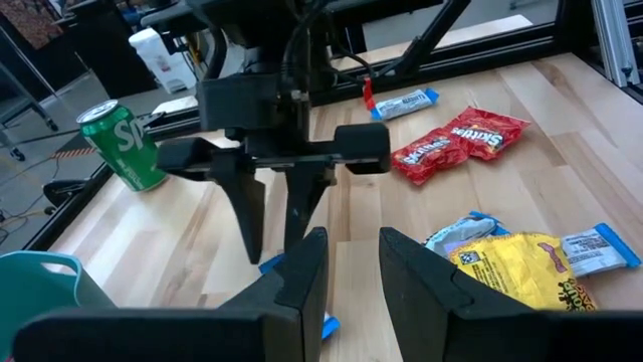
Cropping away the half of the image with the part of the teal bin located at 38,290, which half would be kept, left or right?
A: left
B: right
B
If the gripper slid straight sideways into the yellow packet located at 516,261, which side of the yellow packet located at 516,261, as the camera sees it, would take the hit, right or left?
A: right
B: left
B
